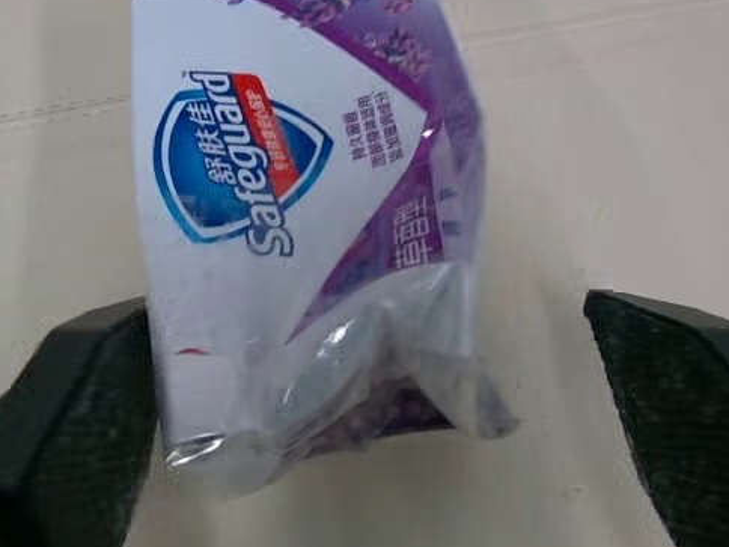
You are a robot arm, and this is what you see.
point column 312, row 452 distance from lens (m): 0.09
3D dist point column 39, row 356 to point column 223, row 467 (m): 0.03
point column 223, row 467 distance from lens (m): 0.08
3D dist point column 339, row 443 to point column 707, row 523 (m): 0.05
point column 707, row 523 distance from lens (m): 0.07
3D distance between point column 442, row 112 and point column 196, row 294 (m): 0.05
point column 339, row 443 camera distance (m): 0.08
